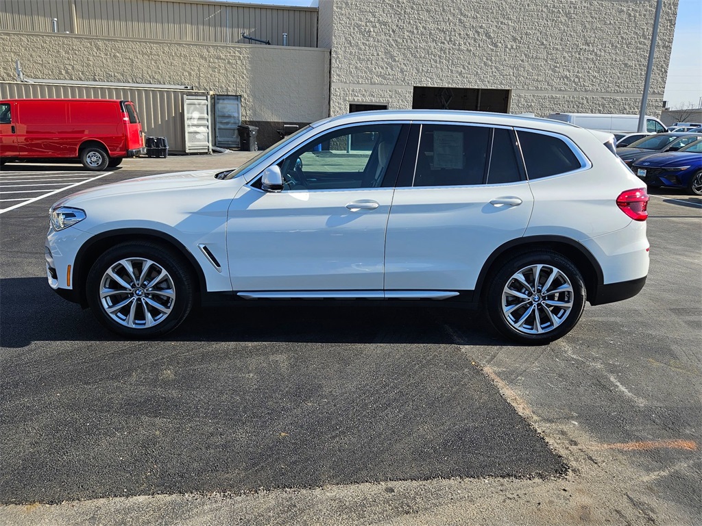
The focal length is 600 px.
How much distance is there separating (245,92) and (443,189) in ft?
85.3

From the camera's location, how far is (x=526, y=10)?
91.8 ft

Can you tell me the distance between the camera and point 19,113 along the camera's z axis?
1744 cm

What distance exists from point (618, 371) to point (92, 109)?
56.7 feet

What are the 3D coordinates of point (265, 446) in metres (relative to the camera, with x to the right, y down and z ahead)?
(-0.46, 1.00, 3.24)

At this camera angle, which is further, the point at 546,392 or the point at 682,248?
the point at 682,248

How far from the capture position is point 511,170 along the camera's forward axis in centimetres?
462

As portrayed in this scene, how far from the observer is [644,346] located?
489 cm

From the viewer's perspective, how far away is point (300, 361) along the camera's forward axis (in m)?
4.34

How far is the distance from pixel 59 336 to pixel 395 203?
2842mm

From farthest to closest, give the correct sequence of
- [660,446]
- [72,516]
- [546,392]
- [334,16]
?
[334,16] > [546,392] > [660,446] > [72,516]

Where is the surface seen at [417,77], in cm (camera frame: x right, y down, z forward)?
(317, -888, 2852)

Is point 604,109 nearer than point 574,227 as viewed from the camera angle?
No

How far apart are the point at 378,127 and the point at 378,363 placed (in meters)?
1.82

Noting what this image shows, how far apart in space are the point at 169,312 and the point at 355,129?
2023mm

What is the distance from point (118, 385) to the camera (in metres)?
3.89

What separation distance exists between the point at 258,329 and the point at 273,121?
2540cm

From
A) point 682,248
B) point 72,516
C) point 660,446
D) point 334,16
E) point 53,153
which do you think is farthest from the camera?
point 334,16

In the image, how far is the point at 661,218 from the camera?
1152cm

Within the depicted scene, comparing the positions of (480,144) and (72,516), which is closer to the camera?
(72,516)

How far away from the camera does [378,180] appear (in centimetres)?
456

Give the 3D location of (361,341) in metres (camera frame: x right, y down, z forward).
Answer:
(0.09, 0.63, 4.78)

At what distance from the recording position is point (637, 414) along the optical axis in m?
3.73
